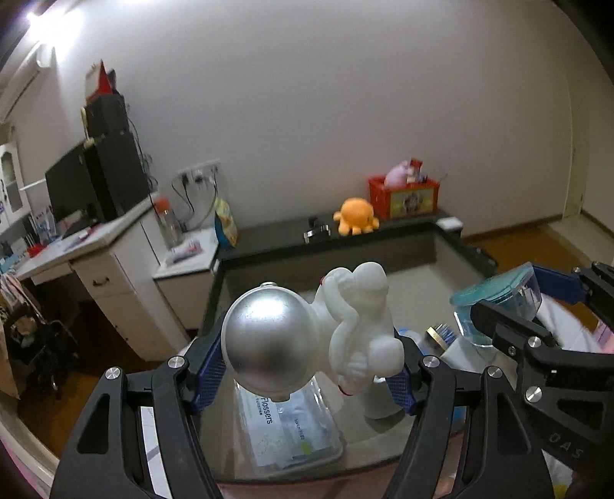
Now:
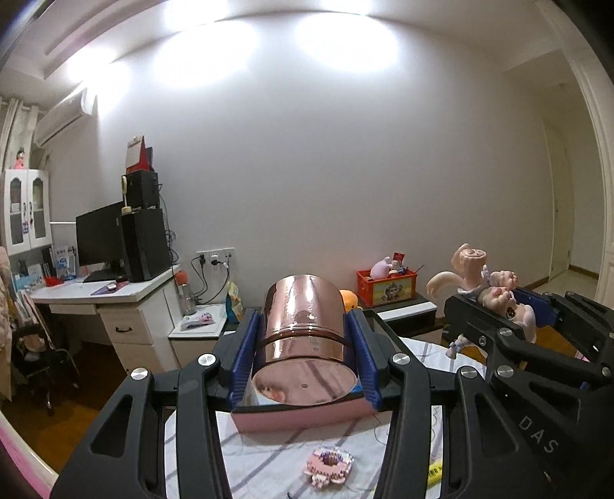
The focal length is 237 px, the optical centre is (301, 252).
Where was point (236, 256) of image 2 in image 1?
[223, 171]
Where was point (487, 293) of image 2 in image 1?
moved
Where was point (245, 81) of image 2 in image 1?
out of view
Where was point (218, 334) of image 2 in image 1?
[208, 266]
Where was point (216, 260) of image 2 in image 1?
[201, 176]
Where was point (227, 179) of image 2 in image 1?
[206, 84]
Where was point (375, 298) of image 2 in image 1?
[393, 209]
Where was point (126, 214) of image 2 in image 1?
[88, 148]
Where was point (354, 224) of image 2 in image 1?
[364, 123]
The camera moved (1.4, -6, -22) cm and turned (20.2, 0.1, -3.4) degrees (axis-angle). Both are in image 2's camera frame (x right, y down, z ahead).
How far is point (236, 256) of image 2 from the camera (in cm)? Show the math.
In image 1: (223, 171)
Lens distortion: too large to triangulate
Depth by eye ≈ 139.3 cm
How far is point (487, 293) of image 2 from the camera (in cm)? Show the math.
In image 1: it moved, so can't triangulate
Depth by eye ≈ 9.1 cm
